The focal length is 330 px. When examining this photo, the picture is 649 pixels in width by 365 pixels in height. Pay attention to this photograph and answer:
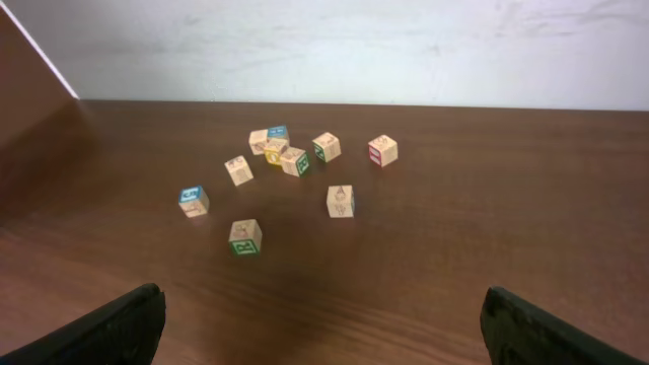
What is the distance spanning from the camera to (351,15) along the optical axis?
526mm

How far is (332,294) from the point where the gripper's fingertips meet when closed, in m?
0.269

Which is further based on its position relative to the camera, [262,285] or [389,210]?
[389,210]

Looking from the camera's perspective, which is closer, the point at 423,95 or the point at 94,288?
the point at 94,288

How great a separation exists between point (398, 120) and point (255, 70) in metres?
0.308

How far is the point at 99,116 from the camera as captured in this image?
81.6cm

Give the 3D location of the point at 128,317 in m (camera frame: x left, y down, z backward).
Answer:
(0.046, 0.033, -0.078)

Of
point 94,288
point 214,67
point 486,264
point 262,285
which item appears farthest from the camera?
point 214,67

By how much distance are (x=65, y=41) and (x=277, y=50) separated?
1.901 ft

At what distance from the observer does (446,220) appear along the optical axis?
1.292ft

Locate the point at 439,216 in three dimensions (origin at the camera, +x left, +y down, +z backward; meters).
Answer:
(-0.144, 0.043, -0.401)

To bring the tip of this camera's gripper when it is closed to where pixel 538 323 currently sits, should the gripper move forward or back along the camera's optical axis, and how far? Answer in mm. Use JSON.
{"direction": "back", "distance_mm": 24}

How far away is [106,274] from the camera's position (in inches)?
16.87

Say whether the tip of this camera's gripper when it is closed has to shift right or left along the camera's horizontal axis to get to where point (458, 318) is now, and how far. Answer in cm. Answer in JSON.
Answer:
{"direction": "right", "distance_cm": 13.0}

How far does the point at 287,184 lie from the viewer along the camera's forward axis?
495 mm

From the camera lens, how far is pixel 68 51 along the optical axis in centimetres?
81.8

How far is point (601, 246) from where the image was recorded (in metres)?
0.334

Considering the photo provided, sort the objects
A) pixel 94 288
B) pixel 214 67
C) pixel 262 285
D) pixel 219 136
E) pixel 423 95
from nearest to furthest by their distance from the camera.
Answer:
pixel 262 285 < pixel 94 288 < pixel 423 95 < pixel 219 136 < pixel 214 67

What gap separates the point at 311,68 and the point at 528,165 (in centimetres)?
39.5

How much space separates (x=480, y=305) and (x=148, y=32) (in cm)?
77.5

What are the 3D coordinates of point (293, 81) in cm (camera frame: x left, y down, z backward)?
(5.6, -19.8, -65.3)

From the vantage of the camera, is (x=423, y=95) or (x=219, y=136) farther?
(x=219, y=136)

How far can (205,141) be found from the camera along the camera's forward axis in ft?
2.067

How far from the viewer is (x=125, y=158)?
640mm

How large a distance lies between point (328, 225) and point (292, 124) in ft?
0.869

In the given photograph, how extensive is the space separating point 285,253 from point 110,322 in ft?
1.096

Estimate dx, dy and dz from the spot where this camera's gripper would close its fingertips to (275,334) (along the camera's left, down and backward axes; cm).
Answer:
(4.6, 11.9, -23.5)
